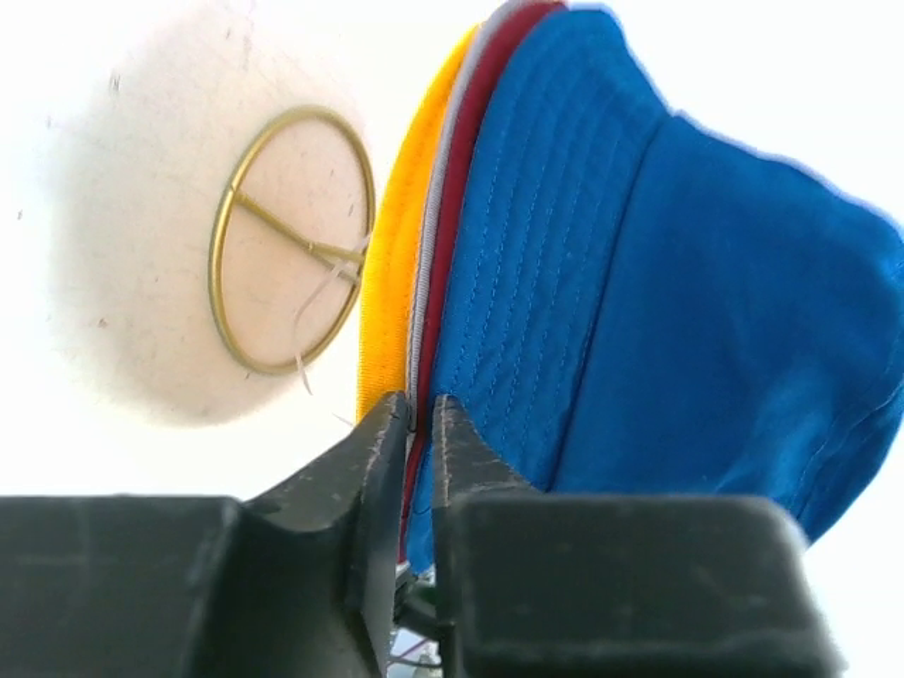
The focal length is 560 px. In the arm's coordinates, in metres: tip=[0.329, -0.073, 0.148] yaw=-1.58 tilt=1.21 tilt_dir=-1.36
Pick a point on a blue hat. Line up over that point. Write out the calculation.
Blue hat: pixel (673, 317)
Spot straight below the gripper: (71, 306)
Gap right in the picture ≈ 0.108 m
Gap up in the picture ≈ -0.027 m
Picture right, in the arm's axes = (cos(yaw), sin(yaw)) = (cos(-1.58), sin(-1.58)) = (-0.009, -1.000)
Picture up, in the arm's axes = (-sin(yaw), cos(yaw)) = (1.000, -0.009)
Move = gap right * picture right + gap up * picture up = 0.108 * (-0.009, -1.000) + (-0.027) * (1.000, -0.009) = (-0.028, -0.108) m
Target = tip + move = (0.329, -0.073) + (-0.028, -0.108) = (0.301, -0.181) m
Length of the move = sqrt((-0.028)^2 + (-0.108)^2) = 0.112 m
Lined up already (within 0.02 m)? 0.112 >= 0.02, so no
